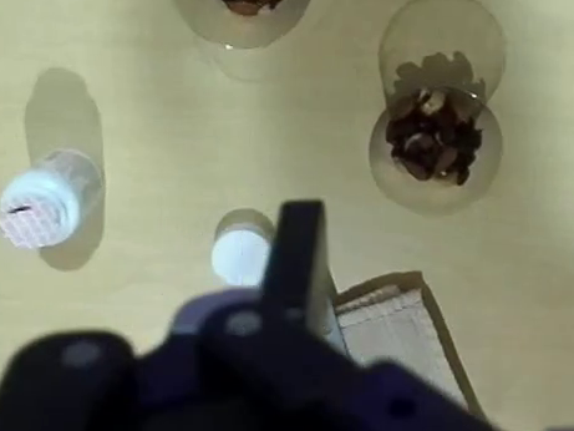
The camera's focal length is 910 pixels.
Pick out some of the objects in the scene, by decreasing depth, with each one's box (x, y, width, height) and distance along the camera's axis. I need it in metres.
1. white bottle cap: [210, 224, 60, 63]; 0.646 m
2. dried nut mix: [386, 88, 97, 98]; 0.622 m

